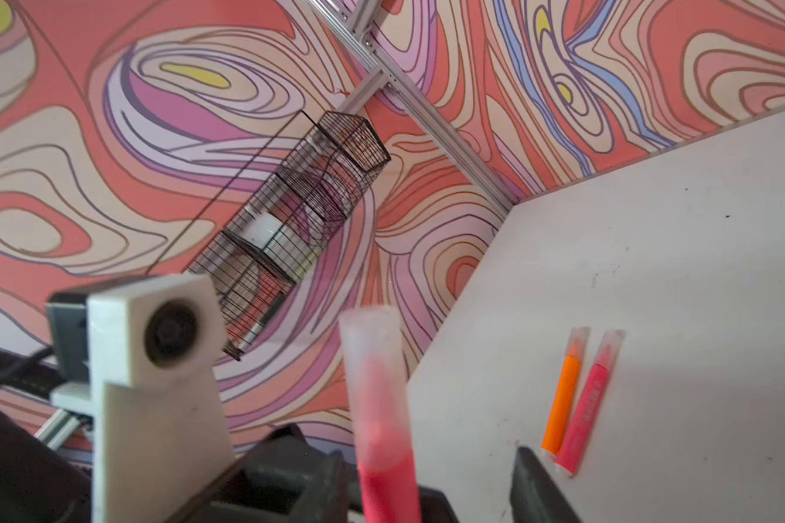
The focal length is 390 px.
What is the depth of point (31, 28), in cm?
56.1
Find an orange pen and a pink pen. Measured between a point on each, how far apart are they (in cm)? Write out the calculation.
Orange pen: at (576, 350), depth ≈ 41.6 cm
Pink pen: at (568, 460), depth ≈ 34.3 cm
Offset across the image ≈ 7.9 cm
Depth offset = 41.6 − 34.3 = 7.3 cm
Total distance = √(offset across the image² + depth offset²) = √(7.9² + 7.3²) = 10.8 cm
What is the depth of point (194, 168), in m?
0.633
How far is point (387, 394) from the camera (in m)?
0.110
